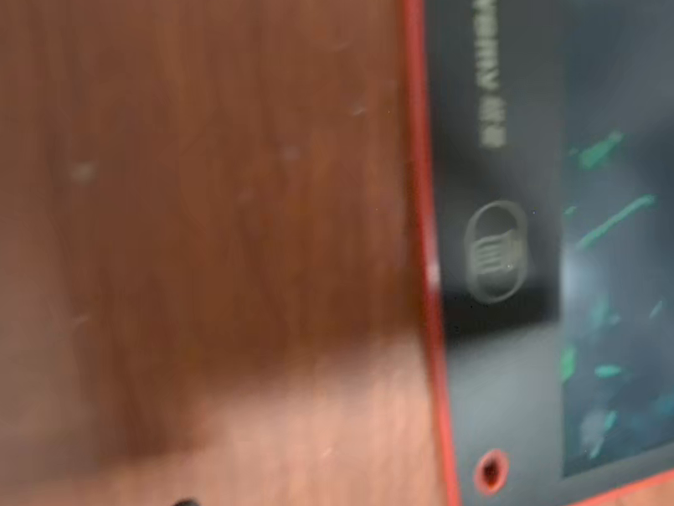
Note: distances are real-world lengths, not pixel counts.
**Please give distance of pixel [432, 384] from pixel [75, 296].**
About 6.7 centimetres.

**Tell me the distance between pixel [58, 411] and pixel [287, 193].**
About 5.4 centimetres, straight-line.

**What is the true 3D distance from pixel [22, 456] to pixel [409, 113]?**
It's about 8.9 centimetres.

**How far away from the viewer does pixel [58, 411] sit?**
About 12.0 centimetres from the camera.

**What distance separates pixel [75, 296] from the camera?**
Estimated at 11.2 centimetres.

